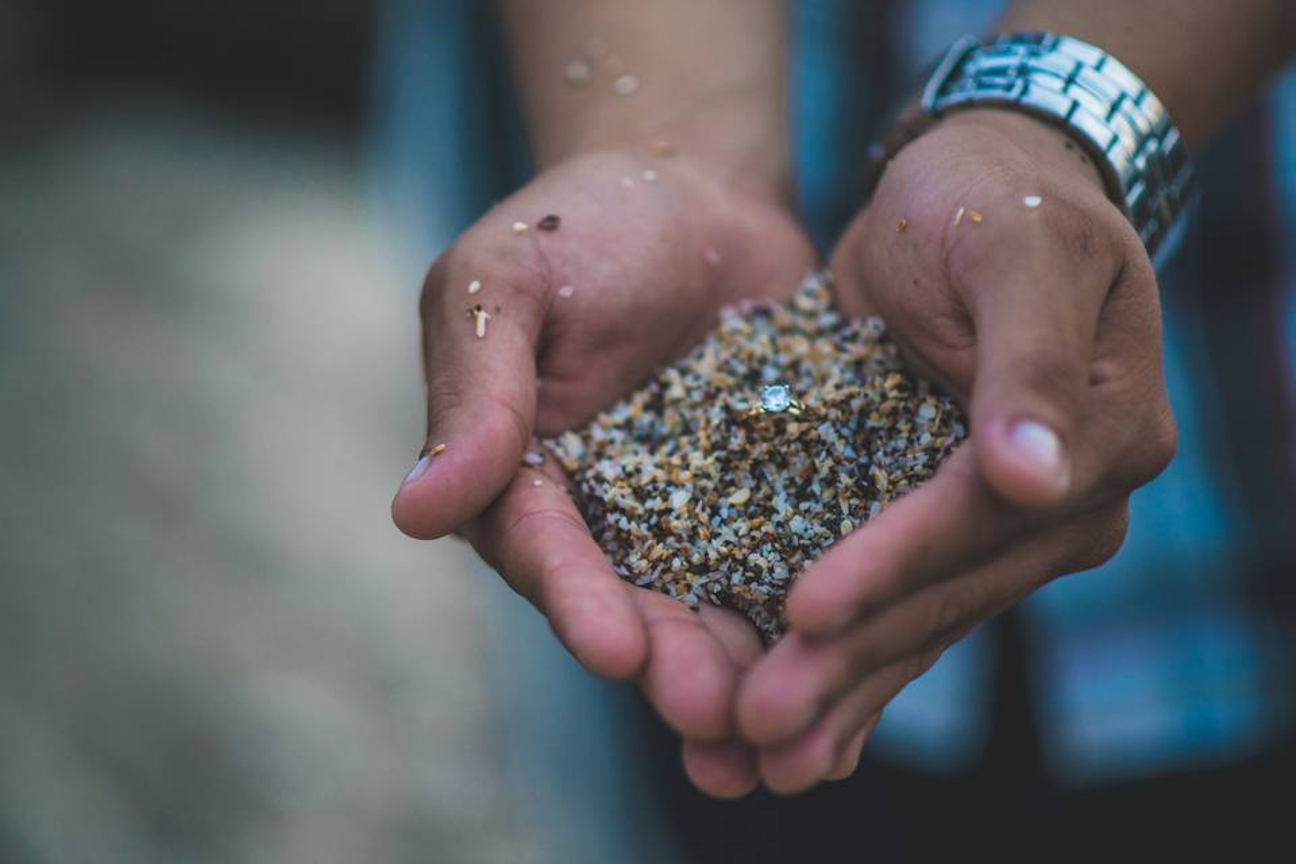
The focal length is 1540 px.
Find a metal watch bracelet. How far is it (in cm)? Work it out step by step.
Position in the image: (1083, 114)
Endpoints: (951, 46), (1194, 189)
Span in the image = √((1194 - 951)² + (189 - 46)²) = 282 px
True span ≈ 6.5 cm
Depth = focal length · true span / span in the image = 1540 · 6.5 / 282 = 35.5 cm
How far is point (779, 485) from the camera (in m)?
0.342
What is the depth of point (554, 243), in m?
0.363
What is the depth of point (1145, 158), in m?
0.351
